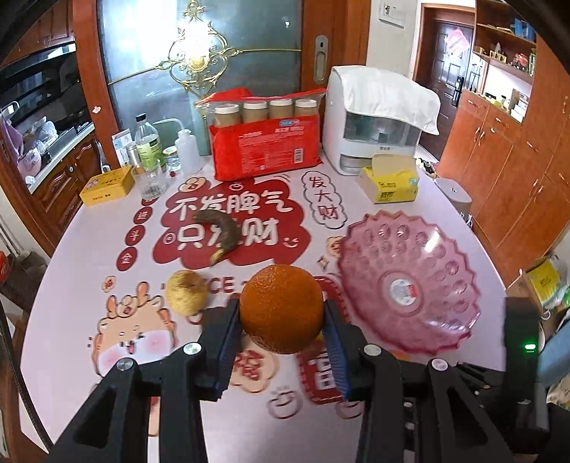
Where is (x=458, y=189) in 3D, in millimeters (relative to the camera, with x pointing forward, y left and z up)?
(1233, -1180, 311)

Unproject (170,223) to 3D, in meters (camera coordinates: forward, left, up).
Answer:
(0.477, 0.257, 0.021)

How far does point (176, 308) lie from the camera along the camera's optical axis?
11.90 inches

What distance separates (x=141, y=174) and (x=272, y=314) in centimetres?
57.6

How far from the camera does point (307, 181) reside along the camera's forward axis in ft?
1.942

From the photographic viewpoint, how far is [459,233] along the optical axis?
0.482 m

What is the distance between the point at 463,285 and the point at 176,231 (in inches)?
22.99

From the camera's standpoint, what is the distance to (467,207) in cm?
115.2

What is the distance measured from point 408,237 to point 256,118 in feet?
1.382

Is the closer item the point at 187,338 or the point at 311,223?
the point at 187,338

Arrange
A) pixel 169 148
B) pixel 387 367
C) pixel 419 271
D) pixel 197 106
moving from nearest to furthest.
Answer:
pixel 387 367, pixel 419 271, pixel 197 106, pixel 169 148

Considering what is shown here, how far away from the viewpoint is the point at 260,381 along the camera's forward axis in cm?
26.9

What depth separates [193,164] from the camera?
60.6 cm

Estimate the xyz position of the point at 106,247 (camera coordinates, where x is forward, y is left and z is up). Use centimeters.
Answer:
(42.4, 41.6, -2.9)

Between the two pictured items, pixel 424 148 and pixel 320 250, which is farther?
pixel 424 148

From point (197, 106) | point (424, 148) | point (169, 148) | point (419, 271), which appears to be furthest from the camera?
point (424, 148)

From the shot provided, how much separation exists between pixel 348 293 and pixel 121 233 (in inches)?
20.01

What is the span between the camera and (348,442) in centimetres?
20.5

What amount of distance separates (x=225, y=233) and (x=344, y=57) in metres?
0.585

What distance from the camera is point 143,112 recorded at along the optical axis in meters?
0.566

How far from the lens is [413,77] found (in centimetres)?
220.2

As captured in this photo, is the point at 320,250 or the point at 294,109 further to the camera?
the point at 294,109

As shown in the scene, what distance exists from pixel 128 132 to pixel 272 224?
1.900 feet
